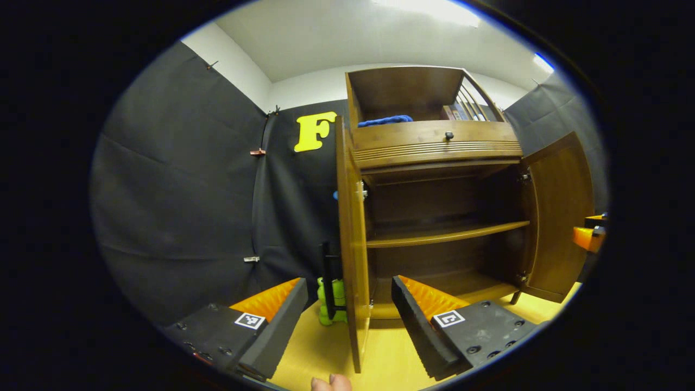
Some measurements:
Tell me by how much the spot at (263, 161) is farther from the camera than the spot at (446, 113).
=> 13.7 inches
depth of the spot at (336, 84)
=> 62.6 inches
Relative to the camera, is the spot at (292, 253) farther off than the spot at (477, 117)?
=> Yes
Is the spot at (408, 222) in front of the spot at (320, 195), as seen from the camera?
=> Yes
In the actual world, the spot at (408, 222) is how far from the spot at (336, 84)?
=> 72.2 inches
